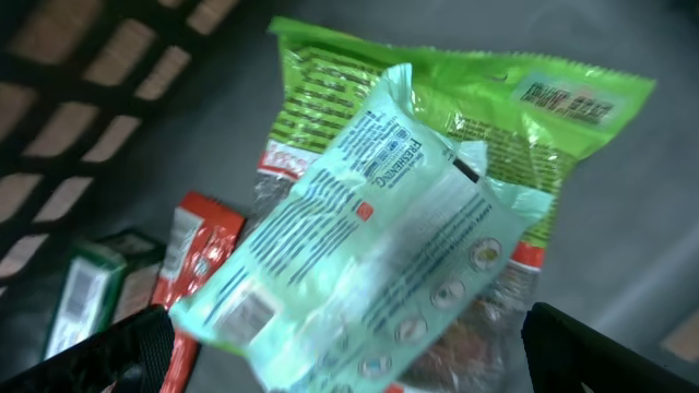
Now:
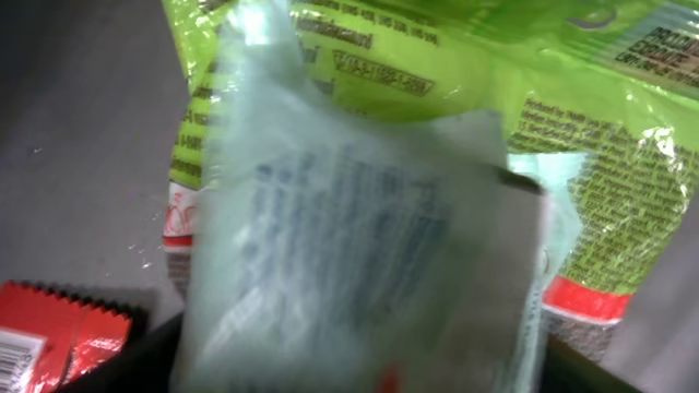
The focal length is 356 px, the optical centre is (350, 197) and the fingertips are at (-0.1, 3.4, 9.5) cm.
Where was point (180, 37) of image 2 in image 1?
[285, 73]
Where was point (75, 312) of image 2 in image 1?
[218, 210]
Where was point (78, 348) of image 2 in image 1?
[216, 228]
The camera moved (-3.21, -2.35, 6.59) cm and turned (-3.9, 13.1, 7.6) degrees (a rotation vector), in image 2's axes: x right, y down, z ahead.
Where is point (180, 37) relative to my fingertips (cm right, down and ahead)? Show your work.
Match in image 1: (285, 73)
Lens distortion: small
Without the rotation = (285, 73) rotated by (3.9, -13.1, -7.6) degrees = (173, 51)
Parallax in y = 51 - 37 = 14 px
Pixels from centre = 51 - 197 = -146 px
Depth = (focal length * move down - pixels from centre * move ahead) / parallax = (356 * (-2.35) - (-146) * 6.59) / 14 = (-836.6 - (-962.14)) / 14 = 125.54 / 14 = 9.0 cm
Right of the camera = (x - centre x) * depth / focal length = (180 - 350) * 9.0 / 356 = -4.3 cm
Down from the camera = (y - centre y) * depth / focal length = (37 - 197) * 9.0 / 356 = -4.0 cm
Offset = (right, down, depth) - fingertips = (-4.3, -4.0, 9.0) - (-0.1, 3.4, 9.5) = (-4.2, -7.4, -0.5) cm
Between the fingers? no
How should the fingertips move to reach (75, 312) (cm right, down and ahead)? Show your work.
Match in image 1: (218, 210)
Lens distortion: small
Without the rotation = (218, 210) rotated by (3.9, -13.1, -7.6) degrees = (117, 211)
Parallax in y = 211 - 312 = -101 px
Pixels from centre = 211 - 197 = 14 px
Depth = (focal length * move down - pixels from centre * move ahead) / parallax = (356 * (-2.35) - 14 * 6.59) / (-101) = (-836.6 - 92.26) / (-101) = -928.86 / (-101) = 9.2 cm
Right of the camera = (x - centre x) * depth / focal length = (75 - 350) * 9.2 / 356 = -7.1 cm
Down from the camera = (y - centre y) * depth / focal length = (312 - 197) * 9.2 / 356 = 3.0 cm
Offset = (right, down, depth) - fingertips = (-7.1, 3.0, 9.2) - (-0.1, 3.4, 9.5) = (-7.0, -0.4, -0.3) cm
Between the fingers? no
